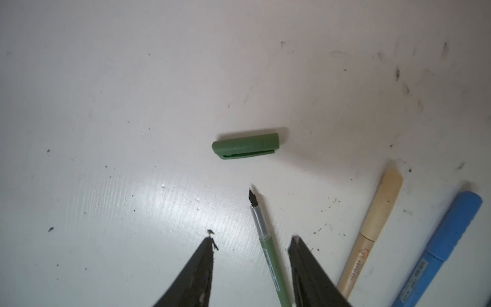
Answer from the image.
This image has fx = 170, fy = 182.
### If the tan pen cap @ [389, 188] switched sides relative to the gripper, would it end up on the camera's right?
no

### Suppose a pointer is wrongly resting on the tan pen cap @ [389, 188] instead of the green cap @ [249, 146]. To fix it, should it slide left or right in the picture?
left

